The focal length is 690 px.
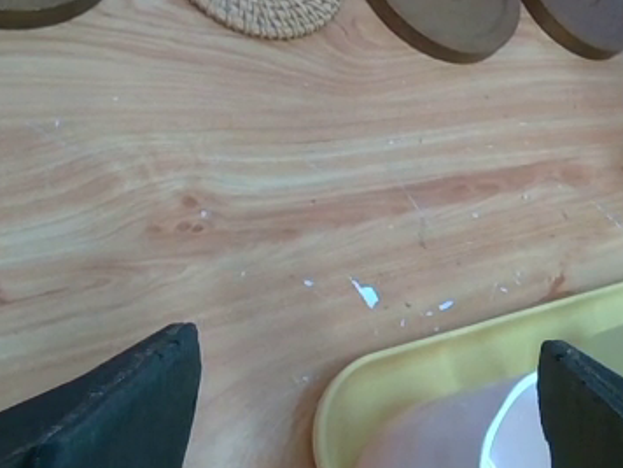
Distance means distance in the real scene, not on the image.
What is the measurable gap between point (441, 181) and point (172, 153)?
5.26 inches

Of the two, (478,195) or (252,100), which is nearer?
(252,100)

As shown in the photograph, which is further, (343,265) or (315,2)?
(315,2)

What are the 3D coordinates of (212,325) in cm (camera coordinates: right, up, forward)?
(-3.7, -3.5, 26.4)

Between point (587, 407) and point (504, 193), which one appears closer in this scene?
point (587, 407)

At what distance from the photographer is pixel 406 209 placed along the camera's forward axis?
12.72 inches

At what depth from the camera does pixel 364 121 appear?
0.330m

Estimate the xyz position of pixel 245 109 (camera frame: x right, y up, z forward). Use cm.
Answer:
(-2.8, 5.4, 30.3)

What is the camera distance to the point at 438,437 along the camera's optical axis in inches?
8.44

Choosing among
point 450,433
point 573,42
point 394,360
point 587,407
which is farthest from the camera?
point 573,42

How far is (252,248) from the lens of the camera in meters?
0.282

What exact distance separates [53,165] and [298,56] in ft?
0.409

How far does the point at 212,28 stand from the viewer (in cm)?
31.0

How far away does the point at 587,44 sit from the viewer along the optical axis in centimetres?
41.6

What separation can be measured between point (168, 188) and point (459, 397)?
0.450ft

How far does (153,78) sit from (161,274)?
0.274ft

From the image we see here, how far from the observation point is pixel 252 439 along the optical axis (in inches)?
10.05

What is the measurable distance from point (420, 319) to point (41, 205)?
0.162 metres

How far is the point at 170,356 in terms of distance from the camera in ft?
0.428

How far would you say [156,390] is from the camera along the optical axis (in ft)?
0.401

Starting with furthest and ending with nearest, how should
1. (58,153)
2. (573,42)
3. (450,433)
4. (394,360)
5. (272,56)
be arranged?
(573,42) > (272,56) > (394,360) > (58,153) > (450,433)

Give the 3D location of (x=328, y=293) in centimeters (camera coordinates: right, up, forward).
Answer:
(0.7, -2.5, 29.0)

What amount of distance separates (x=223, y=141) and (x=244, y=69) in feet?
0.128
